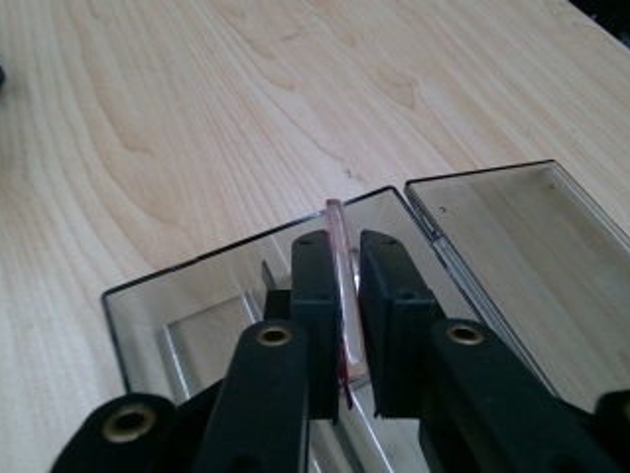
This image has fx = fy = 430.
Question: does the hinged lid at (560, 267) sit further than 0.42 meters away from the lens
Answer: no

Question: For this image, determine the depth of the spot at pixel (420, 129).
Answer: About 0.27 meters.

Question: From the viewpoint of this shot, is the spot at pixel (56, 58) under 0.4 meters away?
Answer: yes

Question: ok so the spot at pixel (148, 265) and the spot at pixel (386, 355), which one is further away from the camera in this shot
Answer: The spot at pixel (148, 265) is more distant.

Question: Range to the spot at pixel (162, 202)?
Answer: Somewhere near 0.23 meters.

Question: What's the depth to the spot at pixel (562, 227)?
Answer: I'd estimate 0.24 meters.

